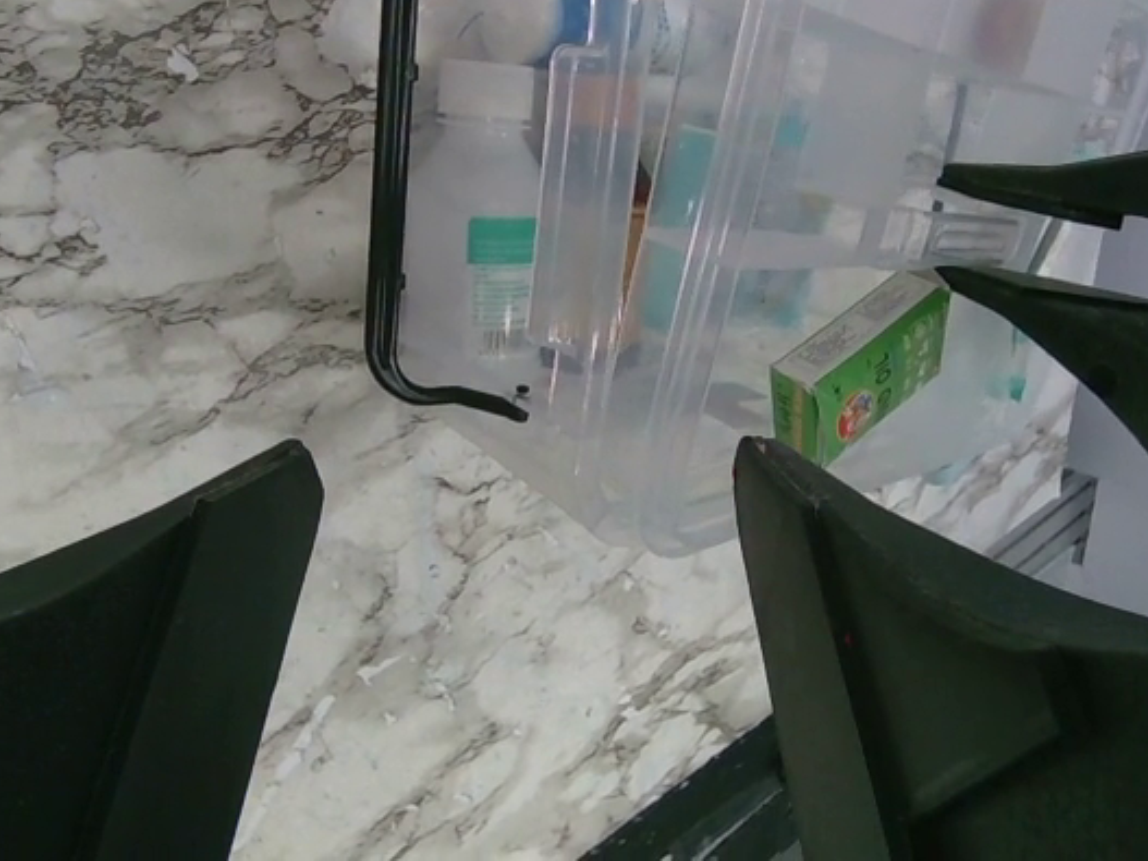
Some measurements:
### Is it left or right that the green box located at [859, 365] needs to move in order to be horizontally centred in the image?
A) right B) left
B)

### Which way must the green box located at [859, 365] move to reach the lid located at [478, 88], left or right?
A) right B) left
B)

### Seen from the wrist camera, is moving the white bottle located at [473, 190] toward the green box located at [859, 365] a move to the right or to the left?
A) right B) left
A)

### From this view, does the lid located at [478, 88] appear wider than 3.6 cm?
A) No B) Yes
A)

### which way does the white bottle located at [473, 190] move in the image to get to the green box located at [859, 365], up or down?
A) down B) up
A)

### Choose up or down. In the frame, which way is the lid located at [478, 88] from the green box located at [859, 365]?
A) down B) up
B)

